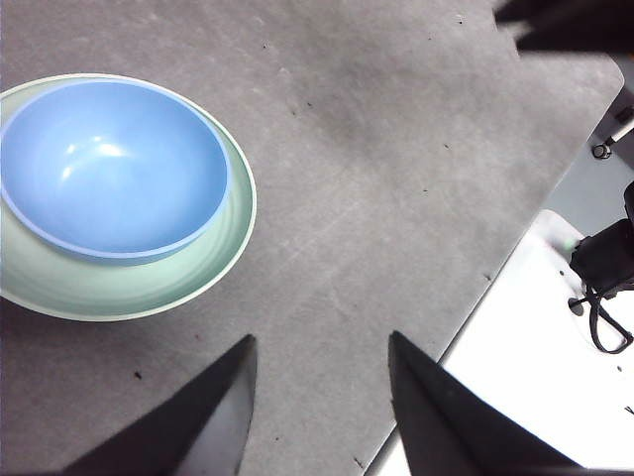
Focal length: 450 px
Of left or right, which half of the picture lacks the part of the green plate @ (43, 280)? Answer: right
If the green plate @ (43, 280) were slid straight up to the top edge of the photo, would it still be in the left half? Answer: yes
